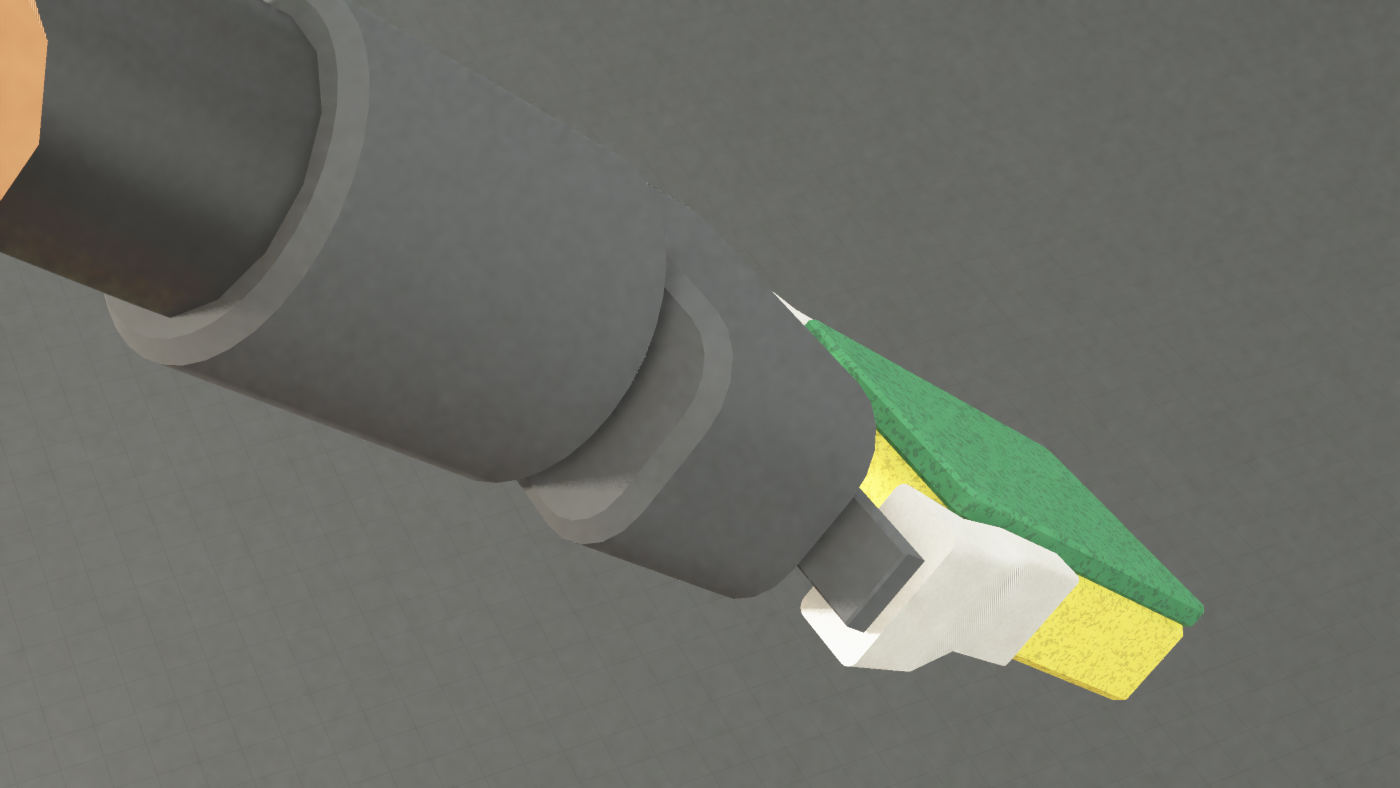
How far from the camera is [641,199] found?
320 mm

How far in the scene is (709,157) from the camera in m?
1.138

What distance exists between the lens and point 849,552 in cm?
34.0

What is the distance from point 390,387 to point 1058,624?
179 millimetres

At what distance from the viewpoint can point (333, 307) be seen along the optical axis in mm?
277

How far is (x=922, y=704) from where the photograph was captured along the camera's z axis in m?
0.851

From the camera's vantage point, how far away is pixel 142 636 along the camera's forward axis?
850 mm

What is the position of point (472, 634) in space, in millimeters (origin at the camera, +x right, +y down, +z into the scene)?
(-97, 103, 863)

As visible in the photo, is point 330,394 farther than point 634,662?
No

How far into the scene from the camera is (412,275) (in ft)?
0.923

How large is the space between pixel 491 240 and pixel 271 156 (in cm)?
3.6

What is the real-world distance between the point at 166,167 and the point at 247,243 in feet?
0.055

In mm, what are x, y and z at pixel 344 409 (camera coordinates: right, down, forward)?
(-52, 2, 297)

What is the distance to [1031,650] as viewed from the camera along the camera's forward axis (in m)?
0.419

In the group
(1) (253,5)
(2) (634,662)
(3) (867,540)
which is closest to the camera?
(1) (253,5)

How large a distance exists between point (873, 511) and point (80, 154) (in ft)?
0.486

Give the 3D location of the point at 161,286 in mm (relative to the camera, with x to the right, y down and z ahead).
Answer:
(-73, -15, 273)

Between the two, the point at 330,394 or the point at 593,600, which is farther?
the point at 593,600

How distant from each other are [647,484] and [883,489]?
90 mm

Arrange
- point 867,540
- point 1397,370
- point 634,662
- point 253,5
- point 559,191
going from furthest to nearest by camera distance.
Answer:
point 1397,370, point 634,662, point 867,540, point 559,191, point 253,5

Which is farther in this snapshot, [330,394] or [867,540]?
[867,540]

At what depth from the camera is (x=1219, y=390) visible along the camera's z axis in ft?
3.334

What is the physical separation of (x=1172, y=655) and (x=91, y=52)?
710 millimetres
